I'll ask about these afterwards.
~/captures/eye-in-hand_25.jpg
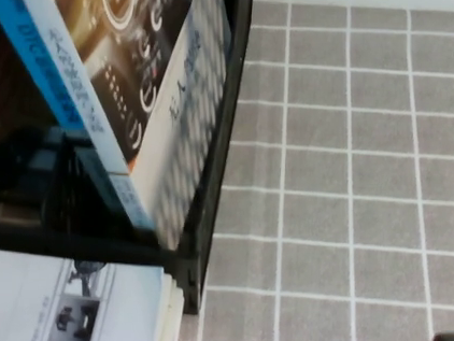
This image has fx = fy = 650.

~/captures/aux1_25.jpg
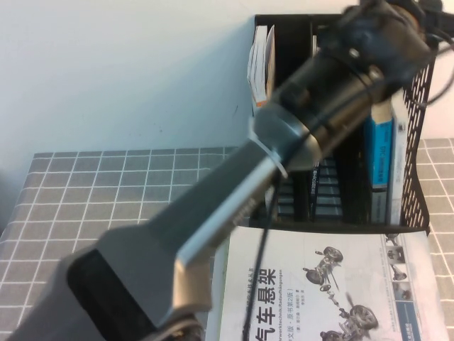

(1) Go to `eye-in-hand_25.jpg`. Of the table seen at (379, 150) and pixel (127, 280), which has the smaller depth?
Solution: pixel (127, 280)
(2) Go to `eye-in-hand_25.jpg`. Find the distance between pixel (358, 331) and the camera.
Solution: approximately 412 millimeters
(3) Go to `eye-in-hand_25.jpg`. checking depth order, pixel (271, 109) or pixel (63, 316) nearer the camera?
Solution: pixel (63, 316)
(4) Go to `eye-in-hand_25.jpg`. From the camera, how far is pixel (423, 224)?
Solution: approximately 456 millimeters
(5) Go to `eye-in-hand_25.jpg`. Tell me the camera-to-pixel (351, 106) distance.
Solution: approximately 510 millimeters
